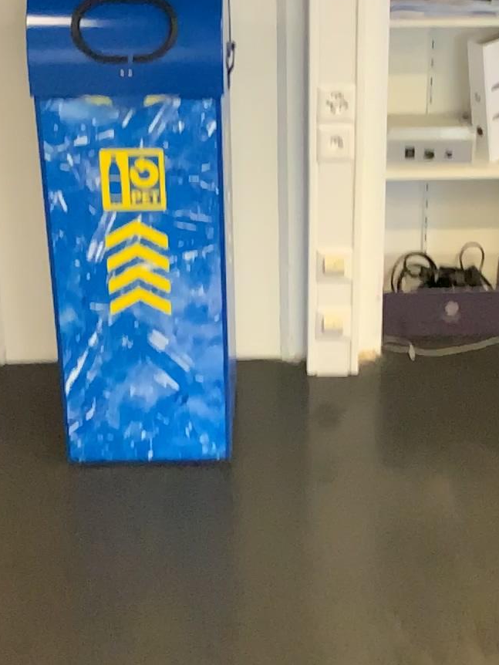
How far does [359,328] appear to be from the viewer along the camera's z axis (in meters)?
3.08

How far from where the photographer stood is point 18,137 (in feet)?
9.66

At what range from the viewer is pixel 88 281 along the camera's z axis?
8.43 ft

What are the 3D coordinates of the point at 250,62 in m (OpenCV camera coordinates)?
(0.00, -0.63, 2.85)

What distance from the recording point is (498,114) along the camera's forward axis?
3.09 meters

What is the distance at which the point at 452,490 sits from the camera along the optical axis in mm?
2668

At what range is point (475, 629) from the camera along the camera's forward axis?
2.28 metres

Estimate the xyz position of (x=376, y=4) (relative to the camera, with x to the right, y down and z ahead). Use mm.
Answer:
(288, -742, 2726)

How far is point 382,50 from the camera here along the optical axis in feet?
10.4

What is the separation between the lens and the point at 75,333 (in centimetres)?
264

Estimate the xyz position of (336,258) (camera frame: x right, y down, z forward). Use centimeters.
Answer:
(21, -18, 298)

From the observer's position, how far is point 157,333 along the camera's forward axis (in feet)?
8.56
